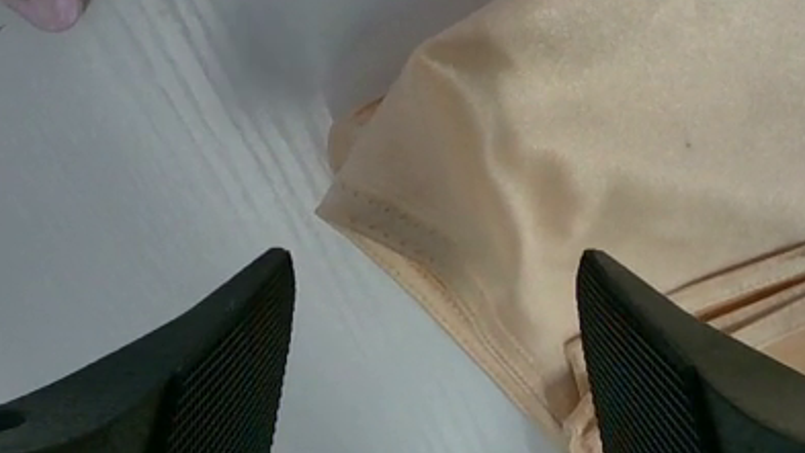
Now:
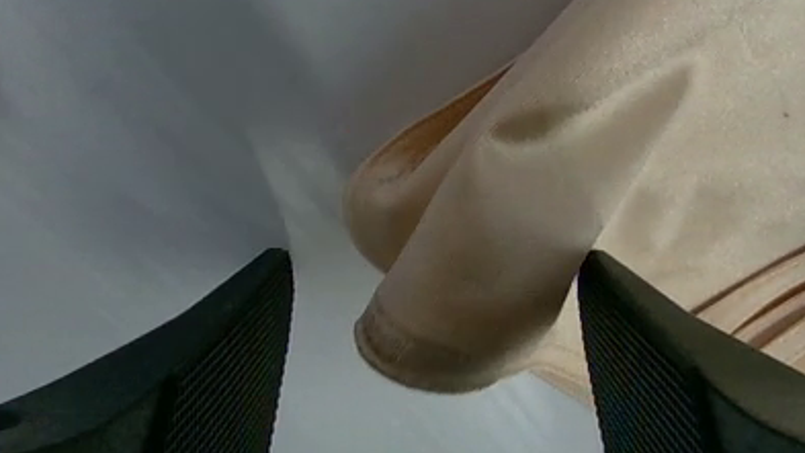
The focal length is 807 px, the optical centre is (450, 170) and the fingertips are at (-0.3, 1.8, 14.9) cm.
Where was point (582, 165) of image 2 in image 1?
[507, 140]
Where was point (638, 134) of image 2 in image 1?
[556, 130]
